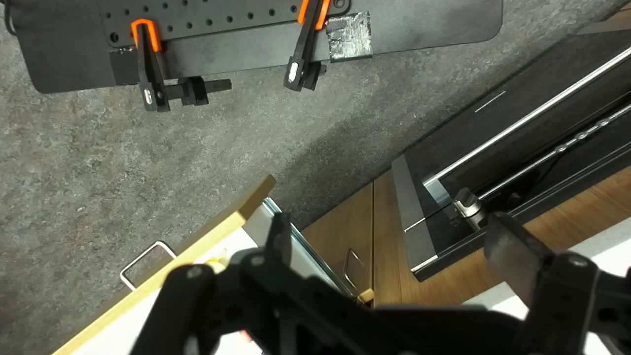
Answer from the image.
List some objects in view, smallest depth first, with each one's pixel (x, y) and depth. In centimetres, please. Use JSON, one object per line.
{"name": "wooden cabinet", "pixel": [607, 203], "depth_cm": 39.7}
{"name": "black orange clamp", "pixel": [300, 73], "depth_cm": 40.1}
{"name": "black orange clamp", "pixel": [156, 95], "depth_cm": 44.1}
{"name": "open wooden drawer", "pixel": [245, 224], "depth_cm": 47.5}
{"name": "wooden cabinet", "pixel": [343, 238], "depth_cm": 91.0}

